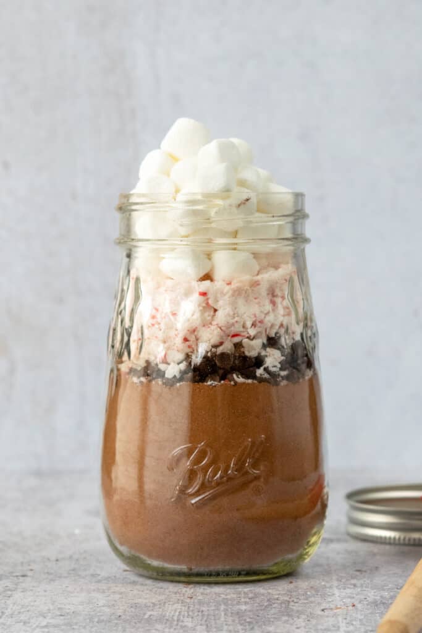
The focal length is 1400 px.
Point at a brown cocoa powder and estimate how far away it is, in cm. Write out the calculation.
Position in the image: (212, 470)
Opposite edges: (102, 468), (322, 472)
Size in the image = √((322 - 102)² + (472 - 468)²) = 220 px
Real size ≈ 7.7 cm
Distance from the camera = focal length · real size / size in the image = 1400 · 7.7 / 220 = 49.0 cm
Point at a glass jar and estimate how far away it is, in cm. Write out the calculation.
Position in the image: (215, 392)
Opposite edges: (212, 195), (215, 578)
Size in the image = √((215 - 212)² + (578 - 195)²) = 383 px
Real size ≈ 13.4 cm
Distance from the camera = focal length · real size / size in the image = 1400 · 13.4 / 383 = 49.0 cm
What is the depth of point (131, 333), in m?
0.50
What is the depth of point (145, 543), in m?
0.50
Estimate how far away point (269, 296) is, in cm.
49.1
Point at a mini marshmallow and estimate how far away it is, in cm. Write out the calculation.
Position in the image: (185, 264)
Opposite edges: (159, 264), (211, 264)
Size in the image = 211 - 159 = 52 px
Real size ≈ 1.8 cm
Distance from the camera = focal length · real size / size in the image = 1400 · 1.8 / 52 = 48.5 cm
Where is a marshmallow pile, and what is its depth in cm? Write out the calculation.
Position in the image: (211, 220)
Opposite edges: (170, 128), (246, 275)
Size in the image = √((246 - 170)² + (275 - 128)²) = 165 px
Real size ≈ 5.8 cm
Distance from the camera = focal length · real size / size in the image = 1400 · 5.8 / 165 = 49.2 cm
